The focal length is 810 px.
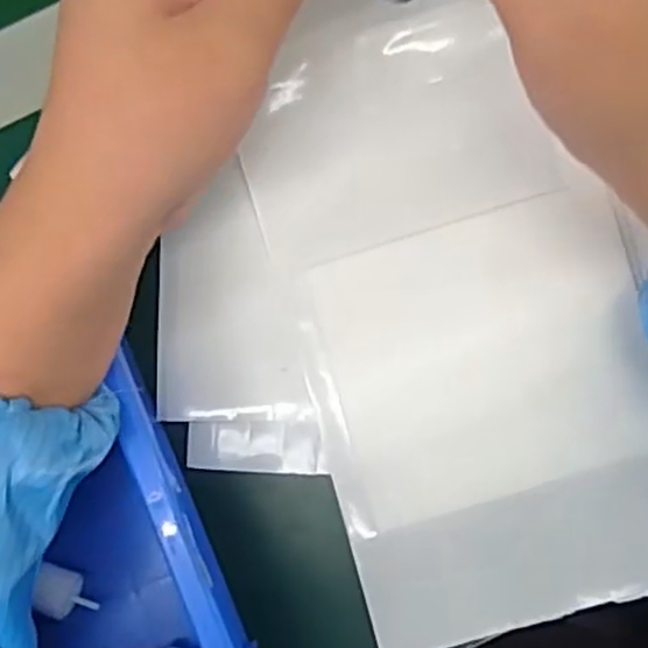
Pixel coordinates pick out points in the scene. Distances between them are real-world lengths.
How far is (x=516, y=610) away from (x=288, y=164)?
213mm

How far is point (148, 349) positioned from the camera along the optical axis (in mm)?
353

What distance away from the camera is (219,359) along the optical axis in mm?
354

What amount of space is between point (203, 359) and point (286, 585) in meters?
0.104

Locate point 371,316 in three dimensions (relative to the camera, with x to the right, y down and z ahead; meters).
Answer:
(0.021, -0.003, 0.347)

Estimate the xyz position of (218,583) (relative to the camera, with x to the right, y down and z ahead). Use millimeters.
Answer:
(-45, 113, 352)

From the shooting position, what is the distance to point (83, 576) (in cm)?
35.1

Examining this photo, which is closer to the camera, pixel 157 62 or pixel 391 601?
pixel 157 62

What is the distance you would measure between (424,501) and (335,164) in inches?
5.86

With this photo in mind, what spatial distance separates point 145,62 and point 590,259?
0.195 m

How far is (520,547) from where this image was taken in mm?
336

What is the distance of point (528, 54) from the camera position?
0.237 m

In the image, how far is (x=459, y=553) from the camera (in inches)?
13.30

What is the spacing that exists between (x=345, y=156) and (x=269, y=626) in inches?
8.02

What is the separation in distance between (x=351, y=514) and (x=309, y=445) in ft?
0.113

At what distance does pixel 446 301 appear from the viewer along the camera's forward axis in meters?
0.342

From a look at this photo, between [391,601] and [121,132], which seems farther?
[391,601]

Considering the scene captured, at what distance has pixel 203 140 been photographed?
10.19 inches

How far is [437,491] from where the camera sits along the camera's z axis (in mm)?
339

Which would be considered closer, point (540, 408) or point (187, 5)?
point (187, 5)

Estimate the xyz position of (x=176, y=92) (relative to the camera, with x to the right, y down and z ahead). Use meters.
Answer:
(-0.043, -0.069, 0.248)
